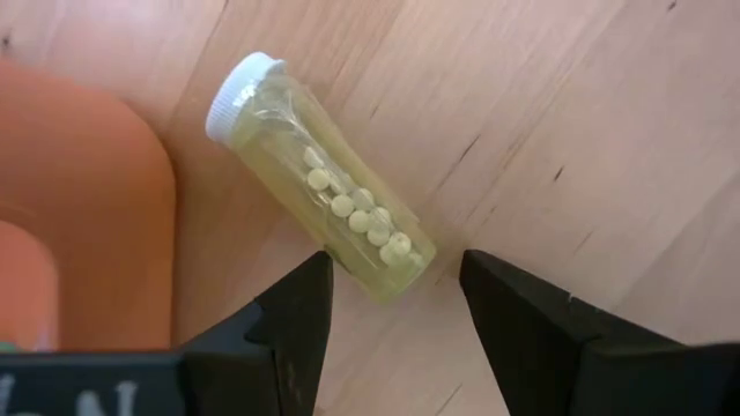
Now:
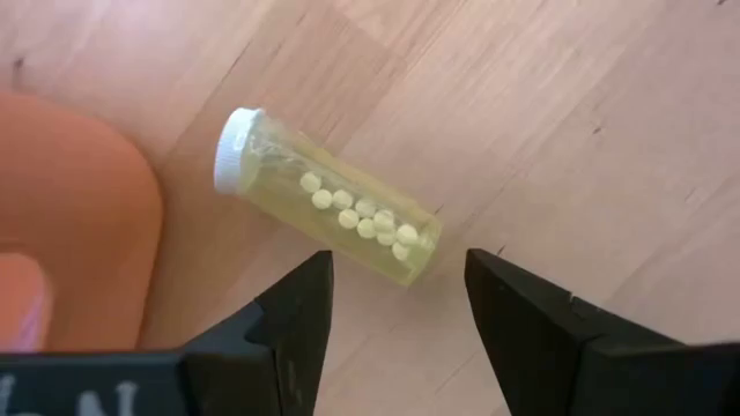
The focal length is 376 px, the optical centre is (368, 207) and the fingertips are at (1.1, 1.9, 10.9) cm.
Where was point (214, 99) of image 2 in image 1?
[207, 53]
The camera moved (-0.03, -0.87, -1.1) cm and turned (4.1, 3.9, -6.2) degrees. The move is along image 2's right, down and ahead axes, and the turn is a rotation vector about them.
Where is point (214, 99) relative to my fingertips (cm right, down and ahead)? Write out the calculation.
In image 1: (207, 53)
Lens distortion: small
Corrected for the turn = (207, 53) rotated by (-4.1, -3.9, 6.2) degrees = (197, 62)
Shift in y = 62 - 99 = -37 px
Pixels from centre = 62 - 207 = -145 px
Depth = (focal length · move down - pixels from centre · move ahead) / shift = (376 · (-0.87) - (-145) · (-1.1)) / (-37) = (-327.12 - 159.5) / (-37) = -486.62 / (-37) = 13.2 cm
Right of the camera = (x - centre x) · depth / focal length = (214 - 368) · 13.2 / 376 = -5.4 cm
Down from the camera = (y - centre y) · depth / focal length = (99 - 207) · 13.2 / 376 = -3.8 cm
Offset = (right, down, depth) - fingertips = (-5.4, -3.8, 13.2) - (1.1, 1.9, 10.9) = (-6.5, -5.7, 2.3) cm
Would the fingertips close on that exact spot? no
